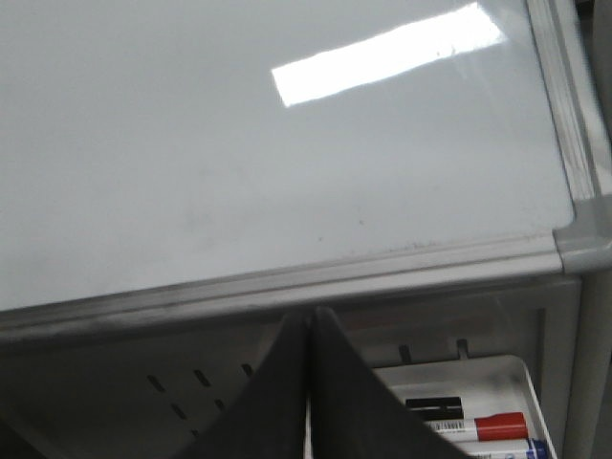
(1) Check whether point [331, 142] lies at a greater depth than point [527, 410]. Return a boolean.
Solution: False
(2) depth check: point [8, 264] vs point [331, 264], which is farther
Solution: Point [8, 264], it's more distant.
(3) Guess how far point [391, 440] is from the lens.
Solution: 6.4 centimeters or so.
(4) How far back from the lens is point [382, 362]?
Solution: I'd say 35.5 centimeters.
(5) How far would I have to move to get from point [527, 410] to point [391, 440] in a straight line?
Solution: It's about 30.9 centimeters.
